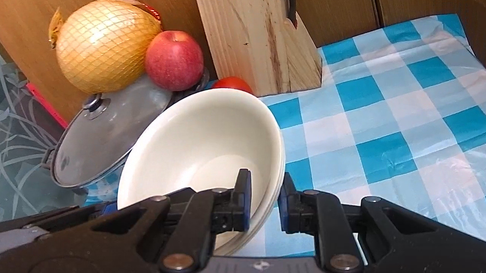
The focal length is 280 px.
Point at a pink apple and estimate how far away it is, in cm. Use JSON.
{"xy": [174, 57], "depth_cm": 34.5}
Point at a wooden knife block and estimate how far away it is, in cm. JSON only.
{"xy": [255, 44], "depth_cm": 37.7}
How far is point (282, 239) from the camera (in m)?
0.260
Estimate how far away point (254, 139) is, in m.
0.164
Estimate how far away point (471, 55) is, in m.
0.332
